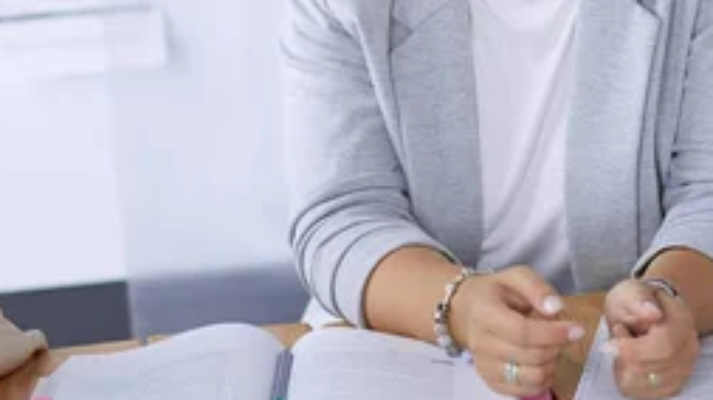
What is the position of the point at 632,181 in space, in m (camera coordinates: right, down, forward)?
(0.30, -0.02, 2.18)

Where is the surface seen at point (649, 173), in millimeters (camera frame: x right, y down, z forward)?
(320, -29, 2189)

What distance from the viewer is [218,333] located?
74.4 inches

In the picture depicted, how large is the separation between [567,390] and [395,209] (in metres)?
0.46

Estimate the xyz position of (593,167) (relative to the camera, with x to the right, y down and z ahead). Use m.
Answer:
(0.26, -0.04, 2.18)

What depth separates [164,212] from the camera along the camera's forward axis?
299cm

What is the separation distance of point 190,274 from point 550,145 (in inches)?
36.1

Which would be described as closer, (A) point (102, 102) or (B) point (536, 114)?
(B) point (536, 114)

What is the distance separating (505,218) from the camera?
2.27 metres

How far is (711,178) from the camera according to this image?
2119 mm

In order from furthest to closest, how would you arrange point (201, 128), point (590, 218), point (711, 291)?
point (201, 128)
point (590, 218)
point (711, 291)

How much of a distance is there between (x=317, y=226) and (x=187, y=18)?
93 centimetres

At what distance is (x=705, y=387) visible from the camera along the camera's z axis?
5.68 ft

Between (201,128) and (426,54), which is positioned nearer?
(426,54)

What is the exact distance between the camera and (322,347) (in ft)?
6.03

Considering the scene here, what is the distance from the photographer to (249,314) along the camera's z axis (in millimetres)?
3058

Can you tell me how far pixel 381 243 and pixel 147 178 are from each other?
1026mm

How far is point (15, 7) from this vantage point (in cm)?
306

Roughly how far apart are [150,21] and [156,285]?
1.30ft

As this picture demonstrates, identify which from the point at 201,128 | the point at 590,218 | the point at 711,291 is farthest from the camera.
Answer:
the point at 201,128

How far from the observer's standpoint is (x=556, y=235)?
88.9 inches

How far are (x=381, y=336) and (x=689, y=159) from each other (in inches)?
18.3

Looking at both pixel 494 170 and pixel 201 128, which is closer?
pixel 494 170
